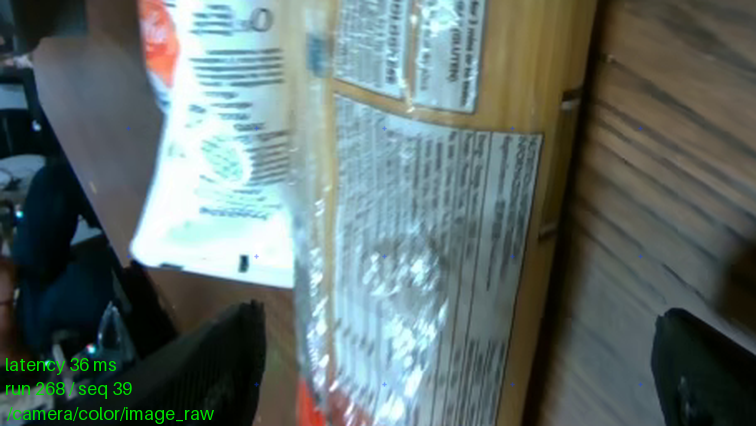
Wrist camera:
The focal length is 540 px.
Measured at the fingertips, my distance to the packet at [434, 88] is 0.044 meters.
